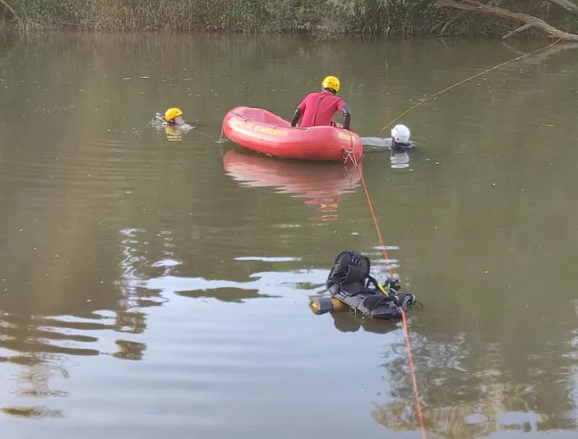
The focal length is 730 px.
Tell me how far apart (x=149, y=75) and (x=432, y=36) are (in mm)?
11209

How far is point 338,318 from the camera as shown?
16.8ft

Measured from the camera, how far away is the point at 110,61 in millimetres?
17750

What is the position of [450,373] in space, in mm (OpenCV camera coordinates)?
(971, 926, 4410)

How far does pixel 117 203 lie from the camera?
7.42 metres

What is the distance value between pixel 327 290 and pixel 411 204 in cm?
232

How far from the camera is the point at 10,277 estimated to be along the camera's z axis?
225 inches

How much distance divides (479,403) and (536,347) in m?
0.83

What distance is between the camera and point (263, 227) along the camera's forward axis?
22.4 ft

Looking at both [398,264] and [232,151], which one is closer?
[398,264]

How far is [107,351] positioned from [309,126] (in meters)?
4.99

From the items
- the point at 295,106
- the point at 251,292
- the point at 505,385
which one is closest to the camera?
the point at 505,385

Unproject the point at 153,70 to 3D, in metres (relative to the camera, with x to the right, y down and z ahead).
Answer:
(-3.06, -3.35, 16.47)

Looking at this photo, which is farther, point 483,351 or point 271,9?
point 271,9

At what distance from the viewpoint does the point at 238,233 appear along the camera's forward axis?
668cm

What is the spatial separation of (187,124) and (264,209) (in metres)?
3.93

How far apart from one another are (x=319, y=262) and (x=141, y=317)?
1.62 m

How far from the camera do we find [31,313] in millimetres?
5141

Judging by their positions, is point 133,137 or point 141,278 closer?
point 141,278

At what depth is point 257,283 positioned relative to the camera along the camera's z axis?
567 cm

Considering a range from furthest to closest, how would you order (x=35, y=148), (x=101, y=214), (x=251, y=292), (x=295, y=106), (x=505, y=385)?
(x=295, y=106) > (x=35, y=148) > (x=101, y=214) > (x=251, y=292) > (x=505, y=385)

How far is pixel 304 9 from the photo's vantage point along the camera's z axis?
24.1 m

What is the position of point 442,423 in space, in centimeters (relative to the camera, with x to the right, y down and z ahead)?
(83, 110, 393)
